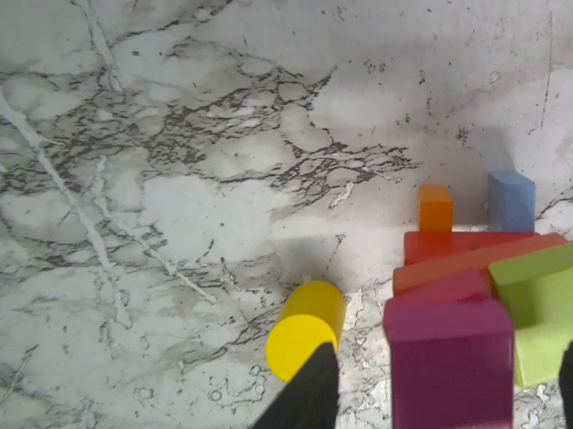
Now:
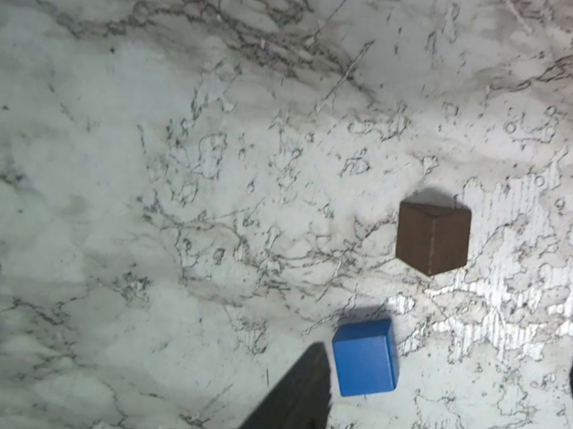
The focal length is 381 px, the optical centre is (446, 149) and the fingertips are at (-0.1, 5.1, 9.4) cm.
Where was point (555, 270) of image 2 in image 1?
out of view
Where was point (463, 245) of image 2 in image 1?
out of view
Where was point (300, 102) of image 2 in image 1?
out of view
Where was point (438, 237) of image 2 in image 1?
out of view
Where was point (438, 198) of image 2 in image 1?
out of view
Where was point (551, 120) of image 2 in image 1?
[257, 378]
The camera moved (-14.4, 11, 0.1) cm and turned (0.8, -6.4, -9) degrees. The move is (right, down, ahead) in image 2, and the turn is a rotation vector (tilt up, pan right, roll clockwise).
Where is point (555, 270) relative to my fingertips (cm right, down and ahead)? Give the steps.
Same point in image 1: out of view, so can't triangulate
Depth by eye ≈ 20.7 cm
Right of the camera ≈ 5.9 cm
Down from the camera ≈ 6.2 cm
Offset = (right, down, depth) - fingertips = (5.9, 6.2, 20.7) - (-0.1, 5.1, 9.4) = (6.0, 1.1, 11.3) cm
Between the fingers? no
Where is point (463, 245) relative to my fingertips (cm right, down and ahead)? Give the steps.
Same point in image 1: out of view, so can't triangulate
Depth by eye ≈ 20.2 cm
Right of the camera ≈ 0.9 cm
Down from the camera ≈ 4.8 cm
Offset = (right, down, depth) - fingertips = (0.9, 4.8, 20.2) - (-0.1, 5.1, 9.4) = (1.0, -0.3, 10.8) cm
Between the fingers? no
